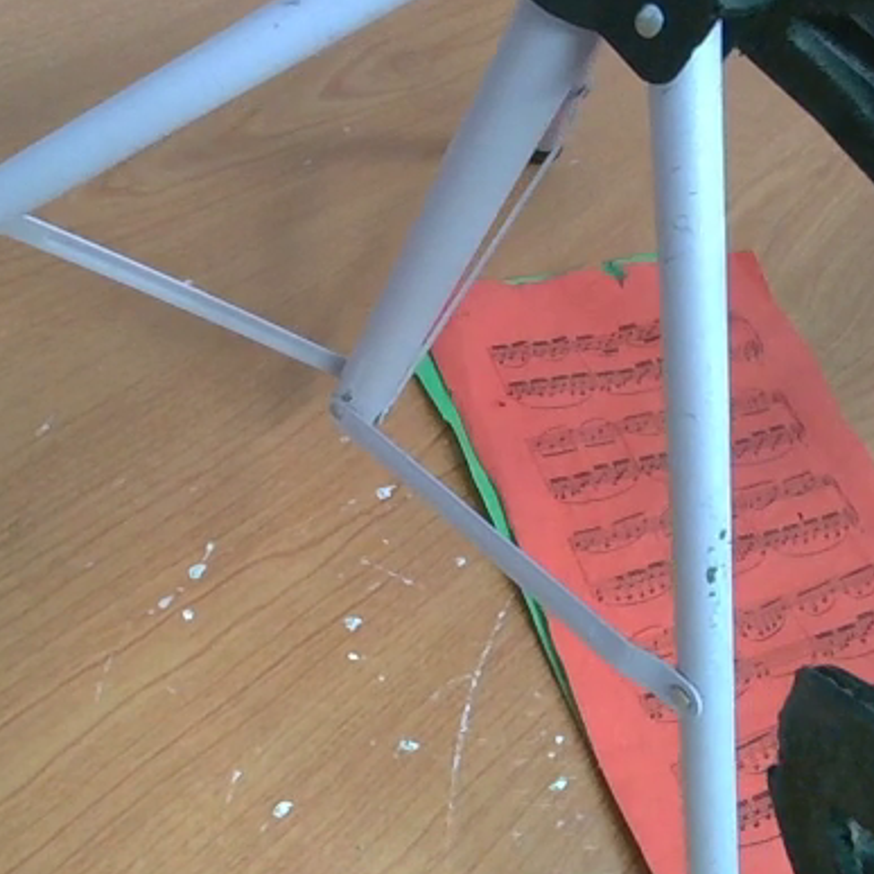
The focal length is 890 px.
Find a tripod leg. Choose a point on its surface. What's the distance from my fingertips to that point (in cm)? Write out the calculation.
Where the fingertips would meet: pixel (357, 723), depth ≈ 9.5 cm
Tripod leg: pixel (685, 109), depth ≈ 17.0 cm
Forward = object depth − fingertip depth = 17.0 − 9.5 = 7.5 cm
Right of the fingertips ≈ 6.4 cm
Down from the fingertips ≈ -9.1 cm
Total distance = √(forward² + right² + down²) = √(7.5² + 6.4² + (-9.1)²) = 13.4 cm
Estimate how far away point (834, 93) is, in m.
0.179
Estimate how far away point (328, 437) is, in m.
0.360
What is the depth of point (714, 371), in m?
0.187
